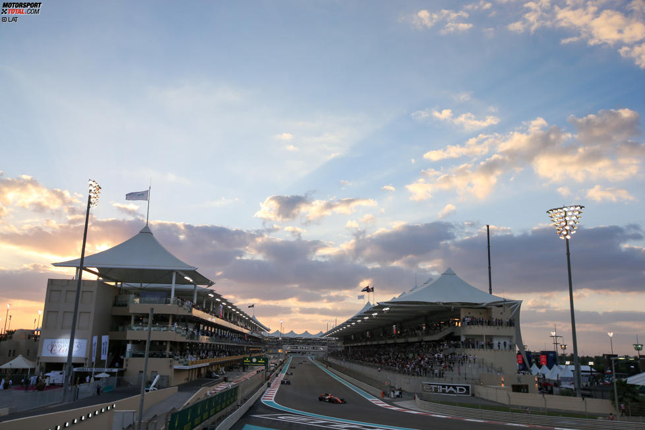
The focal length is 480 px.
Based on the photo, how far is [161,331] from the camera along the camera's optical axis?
45.8 meters

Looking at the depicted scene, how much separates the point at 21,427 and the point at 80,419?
11.6 ft

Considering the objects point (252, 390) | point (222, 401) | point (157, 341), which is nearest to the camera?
point (222, 401)

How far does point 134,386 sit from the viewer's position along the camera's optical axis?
4150 cm

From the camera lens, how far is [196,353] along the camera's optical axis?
56.0m

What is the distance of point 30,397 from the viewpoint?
87.7ft

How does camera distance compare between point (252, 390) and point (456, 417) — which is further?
point (252, 390)

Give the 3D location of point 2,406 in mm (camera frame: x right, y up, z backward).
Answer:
(-17127, -10248, -25453)

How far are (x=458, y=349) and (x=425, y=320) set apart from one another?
1891 centimetres

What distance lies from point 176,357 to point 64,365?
10.3 metres

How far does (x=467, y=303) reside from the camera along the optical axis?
177 ft

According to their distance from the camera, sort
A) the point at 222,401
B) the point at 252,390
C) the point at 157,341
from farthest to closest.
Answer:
the point at 157,341 > the point at 252,390 > the point at 222,401

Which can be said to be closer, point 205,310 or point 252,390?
point 252,390

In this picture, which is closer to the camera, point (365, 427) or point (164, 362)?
point (365, 427)

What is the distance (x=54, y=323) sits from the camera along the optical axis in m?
45.0

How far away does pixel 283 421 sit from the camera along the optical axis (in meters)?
30.5

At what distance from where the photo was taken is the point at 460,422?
106 ft

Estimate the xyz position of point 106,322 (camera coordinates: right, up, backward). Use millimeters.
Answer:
(-22001, -10983, -48469)

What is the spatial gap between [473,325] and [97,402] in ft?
124

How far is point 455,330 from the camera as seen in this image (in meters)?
52.9

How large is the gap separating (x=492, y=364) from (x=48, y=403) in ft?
129

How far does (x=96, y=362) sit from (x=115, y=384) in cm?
720

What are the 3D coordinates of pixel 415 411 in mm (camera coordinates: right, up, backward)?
(7442, -15759, -38219)
